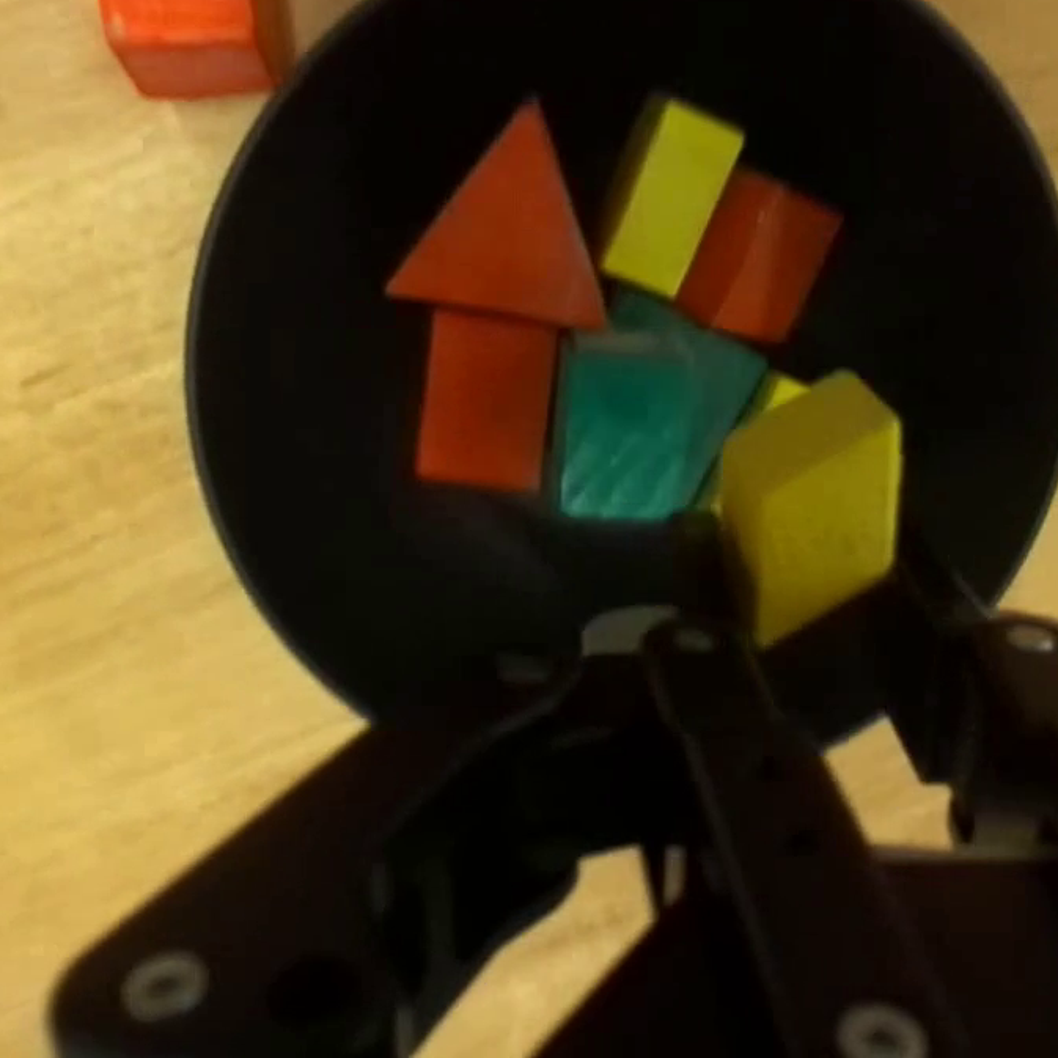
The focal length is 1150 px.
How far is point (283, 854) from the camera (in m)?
0.092
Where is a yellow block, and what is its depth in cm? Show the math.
Position in the image: (818, 455)
Opposite edges: (795, 400), (844, 601)
Size in the image = √((844 − 795)² + (601 − 400)²) = 207 px
True size ≈ 2.6 cm
Distance from the camera = focal length × true size ÷ size in the image = 1150 × 2.6 ÷ 207 = 14.4 cm
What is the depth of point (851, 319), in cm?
27.3
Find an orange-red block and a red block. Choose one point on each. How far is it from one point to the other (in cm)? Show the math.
Orange-red block: at (767, 238), depth ≈ 25.2 cm
Red block: at (495, 261), depth ≈ 22.9 cm
Difference across the image ≈ 5.8 cm
Depth difference = 25.2 − 22.9 = 2.3 cm
Distance = √(difference across the image² + depth difference²) = √(5.8² + 2.3²) = 6.2 cm
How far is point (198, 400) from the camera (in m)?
0.212
